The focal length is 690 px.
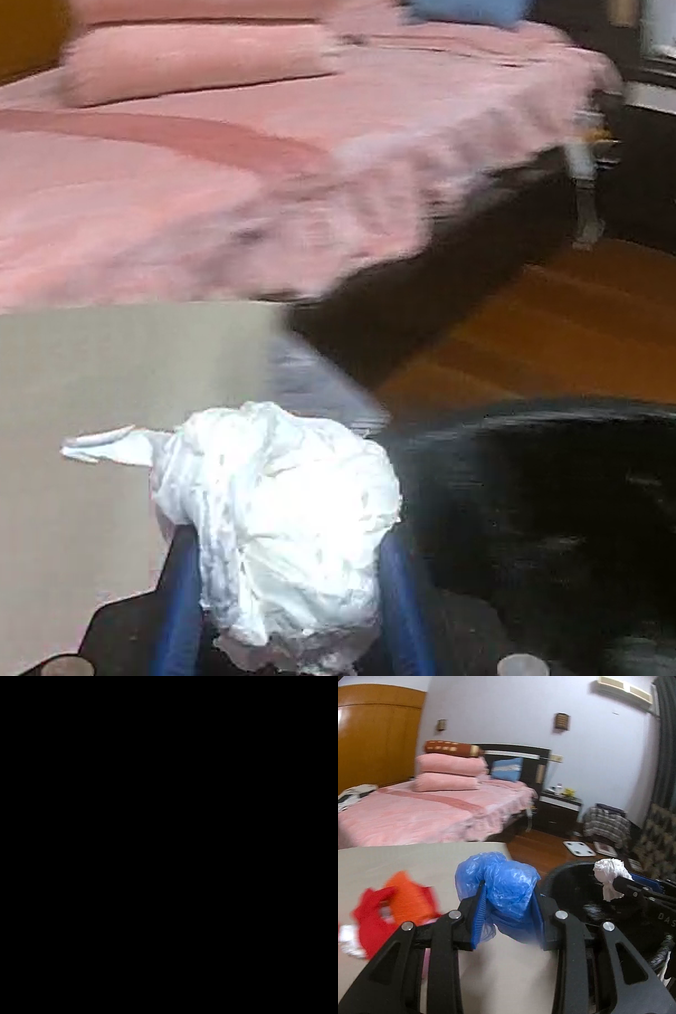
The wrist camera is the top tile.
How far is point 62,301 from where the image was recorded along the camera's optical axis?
70.4 centimetres

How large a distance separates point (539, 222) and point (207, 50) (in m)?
0.823

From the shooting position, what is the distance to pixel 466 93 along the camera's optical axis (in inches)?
50.85

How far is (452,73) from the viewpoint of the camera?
4.742 feet

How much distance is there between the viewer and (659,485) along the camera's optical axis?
0.310 meters

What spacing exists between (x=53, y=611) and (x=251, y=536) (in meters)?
0.197

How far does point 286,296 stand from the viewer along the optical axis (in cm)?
95.8

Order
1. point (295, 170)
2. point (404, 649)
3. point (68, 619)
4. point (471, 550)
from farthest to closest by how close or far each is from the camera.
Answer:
point (295, 170)
point (471, 550)
point (68, 619)
point (404, 649)

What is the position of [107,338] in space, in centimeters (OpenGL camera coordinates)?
(-15.3, 0.1, -43.7)

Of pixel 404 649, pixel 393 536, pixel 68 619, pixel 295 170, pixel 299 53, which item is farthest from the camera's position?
pixel 299 53

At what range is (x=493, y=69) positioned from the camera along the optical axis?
4.885 ft

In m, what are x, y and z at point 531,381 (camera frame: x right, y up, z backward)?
(0.354, -0.077, -1.223)

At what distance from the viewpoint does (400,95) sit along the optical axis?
126.3cm

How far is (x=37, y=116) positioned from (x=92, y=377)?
1226 mm

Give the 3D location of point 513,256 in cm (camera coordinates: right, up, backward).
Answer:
(38.8, 18.1, -147.9)

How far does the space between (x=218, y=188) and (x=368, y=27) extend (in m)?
1.331

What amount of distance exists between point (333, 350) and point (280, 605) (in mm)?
960

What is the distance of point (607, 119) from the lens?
1.610 metres

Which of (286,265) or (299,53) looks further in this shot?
(299,53)

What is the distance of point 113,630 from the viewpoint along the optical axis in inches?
3.14

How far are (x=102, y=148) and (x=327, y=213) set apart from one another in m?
0.397

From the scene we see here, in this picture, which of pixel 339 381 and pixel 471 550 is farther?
pixel 339 381

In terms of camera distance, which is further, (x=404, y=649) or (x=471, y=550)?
(x=471, y=550)
